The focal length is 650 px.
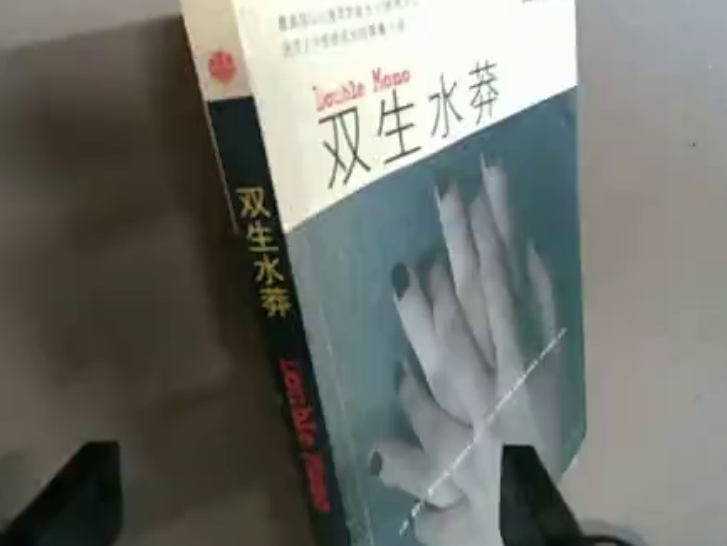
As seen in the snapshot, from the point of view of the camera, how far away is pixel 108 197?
0.495 ft

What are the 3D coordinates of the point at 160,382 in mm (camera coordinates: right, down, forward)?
(-53, 28, 169)

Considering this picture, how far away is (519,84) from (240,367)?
12.5 centimetres

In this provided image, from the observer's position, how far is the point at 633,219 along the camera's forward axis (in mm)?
329

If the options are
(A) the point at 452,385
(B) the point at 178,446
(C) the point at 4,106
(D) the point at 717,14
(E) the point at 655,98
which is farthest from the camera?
(D) the point at 717,14

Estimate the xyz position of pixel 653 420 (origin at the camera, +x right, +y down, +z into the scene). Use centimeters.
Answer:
(17.1, 8.7, 38.9)

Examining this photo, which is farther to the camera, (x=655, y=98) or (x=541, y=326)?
(x=655, y=98)

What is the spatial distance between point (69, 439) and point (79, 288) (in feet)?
0.121

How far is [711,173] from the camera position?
384 millimetres

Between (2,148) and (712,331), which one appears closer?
(2,148)

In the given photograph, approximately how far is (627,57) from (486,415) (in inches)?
7.28

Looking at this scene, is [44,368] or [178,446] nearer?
[44,368]

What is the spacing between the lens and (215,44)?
11.8cm

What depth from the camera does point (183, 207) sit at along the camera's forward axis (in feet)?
0.539

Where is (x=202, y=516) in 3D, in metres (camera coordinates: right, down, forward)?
(-0.046, 0.069, 0.186)

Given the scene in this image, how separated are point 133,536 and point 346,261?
0.309 ft

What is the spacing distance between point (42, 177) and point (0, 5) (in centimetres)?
3.6

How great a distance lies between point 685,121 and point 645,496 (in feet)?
0.729

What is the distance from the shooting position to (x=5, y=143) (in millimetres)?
134

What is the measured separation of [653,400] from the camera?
384 mm

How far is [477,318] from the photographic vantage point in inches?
8.16

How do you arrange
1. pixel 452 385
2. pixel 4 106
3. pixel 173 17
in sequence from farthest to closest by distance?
pixel 452 385, pixel 173 17, pixel 4 106

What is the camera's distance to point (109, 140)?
148 mm
